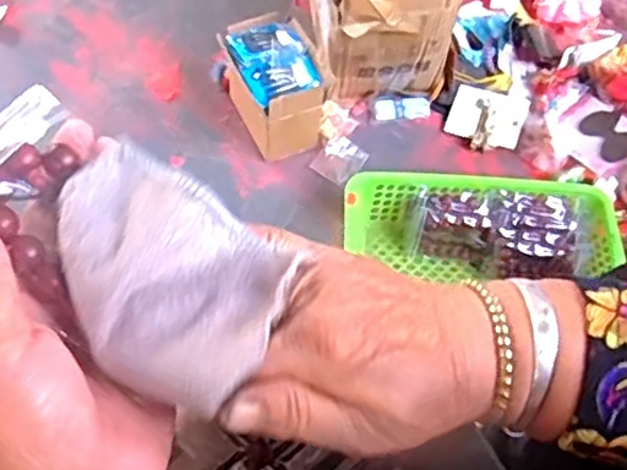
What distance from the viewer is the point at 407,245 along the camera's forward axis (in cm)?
90.8

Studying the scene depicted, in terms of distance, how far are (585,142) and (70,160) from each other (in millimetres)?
856

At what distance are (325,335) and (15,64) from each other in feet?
3.05

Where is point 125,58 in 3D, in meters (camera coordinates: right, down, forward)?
(-0.280, -0.263, 1.053)

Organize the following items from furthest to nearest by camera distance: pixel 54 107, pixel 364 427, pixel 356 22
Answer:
pixel 356 22 → pixel 54 107 → pixel 364 427

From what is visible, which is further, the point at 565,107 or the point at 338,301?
the point at 565,107

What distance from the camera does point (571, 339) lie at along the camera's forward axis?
28.7 cm

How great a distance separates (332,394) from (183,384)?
0.05 meters

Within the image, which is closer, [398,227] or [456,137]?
[398,227]

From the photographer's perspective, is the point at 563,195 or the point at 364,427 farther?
the point at 563,195

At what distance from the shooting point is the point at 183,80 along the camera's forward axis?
1.03 meters

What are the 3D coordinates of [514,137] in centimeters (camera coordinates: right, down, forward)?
(28.2, -13.6, 100.3)

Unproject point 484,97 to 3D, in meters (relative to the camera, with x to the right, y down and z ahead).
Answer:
(0.244, -0.196, 1.024)

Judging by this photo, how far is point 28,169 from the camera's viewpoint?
0.27 meters

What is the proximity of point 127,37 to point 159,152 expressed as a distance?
23.3 centimetres

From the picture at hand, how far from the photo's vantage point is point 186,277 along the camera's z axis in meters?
0.26

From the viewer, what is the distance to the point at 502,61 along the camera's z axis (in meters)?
1.06

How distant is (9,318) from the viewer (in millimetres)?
232

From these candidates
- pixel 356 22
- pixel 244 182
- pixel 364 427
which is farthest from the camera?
pixel 244 182

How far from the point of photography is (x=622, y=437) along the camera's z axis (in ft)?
0.94

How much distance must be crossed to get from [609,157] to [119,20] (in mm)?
745

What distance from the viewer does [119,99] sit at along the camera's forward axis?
1.01 meters

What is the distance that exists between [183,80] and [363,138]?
27.6 centimetres
